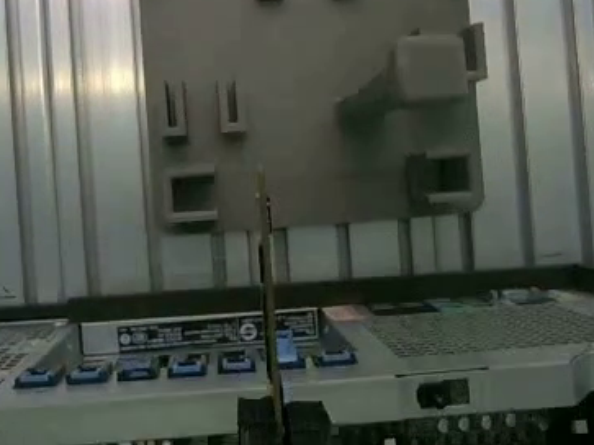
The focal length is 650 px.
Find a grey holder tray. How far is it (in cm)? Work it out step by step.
Position in the image: (315, 49)
Edges: (145, 65), (481, 37)
Size in pixels = √((481 - 145)² + (65 - 37)²) = 337 px
Real size ≈ 20.0 cm
Distance = focal length × real size / size in pixels = 650 × 20.0 / 337 = 38.6 cm
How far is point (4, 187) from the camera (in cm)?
40.4
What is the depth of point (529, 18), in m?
0.42
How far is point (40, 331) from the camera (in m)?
0.36
